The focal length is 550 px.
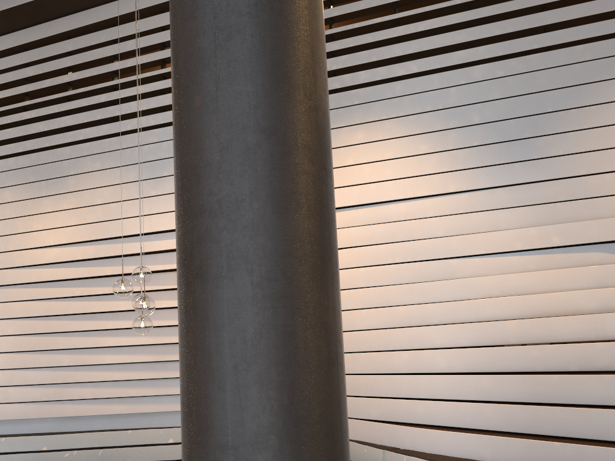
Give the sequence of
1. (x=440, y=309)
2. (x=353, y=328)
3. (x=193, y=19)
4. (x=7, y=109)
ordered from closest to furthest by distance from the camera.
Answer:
1. (x=193, y=19)
2. (x=440, y=309)
3. (x=353, y=328)
4. (x=7, y=109)

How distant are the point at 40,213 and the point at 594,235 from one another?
5272 mm

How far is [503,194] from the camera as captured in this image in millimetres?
4443

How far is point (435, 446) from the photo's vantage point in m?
3.59

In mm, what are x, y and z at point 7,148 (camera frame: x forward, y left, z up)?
(6097, 3305, 893)

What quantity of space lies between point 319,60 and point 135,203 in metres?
4.51

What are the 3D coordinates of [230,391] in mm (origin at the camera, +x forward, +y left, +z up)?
(1045, 152, -316)

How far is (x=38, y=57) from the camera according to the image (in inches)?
249

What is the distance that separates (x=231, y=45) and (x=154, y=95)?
487 cm

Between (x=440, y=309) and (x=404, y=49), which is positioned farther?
(x=404, y=49)

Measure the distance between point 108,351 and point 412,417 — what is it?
11.0ft

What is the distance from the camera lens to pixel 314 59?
1.28 metres

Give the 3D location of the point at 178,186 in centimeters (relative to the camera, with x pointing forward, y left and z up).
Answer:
(123, 29, 10)

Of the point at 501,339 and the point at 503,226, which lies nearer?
the point at 501,339

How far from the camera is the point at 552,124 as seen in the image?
14.5 ft

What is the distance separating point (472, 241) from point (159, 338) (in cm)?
325

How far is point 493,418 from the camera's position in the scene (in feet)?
11.2

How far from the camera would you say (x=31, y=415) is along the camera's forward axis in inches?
220

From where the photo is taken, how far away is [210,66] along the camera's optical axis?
1.20 metres

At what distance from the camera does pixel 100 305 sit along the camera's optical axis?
5589mm

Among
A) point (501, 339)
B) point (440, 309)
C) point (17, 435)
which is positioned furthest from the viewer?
point (17, 435)

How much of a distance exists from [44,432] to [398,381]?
4040mm

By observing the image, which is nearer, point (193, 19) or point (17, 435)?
point (193, 19)
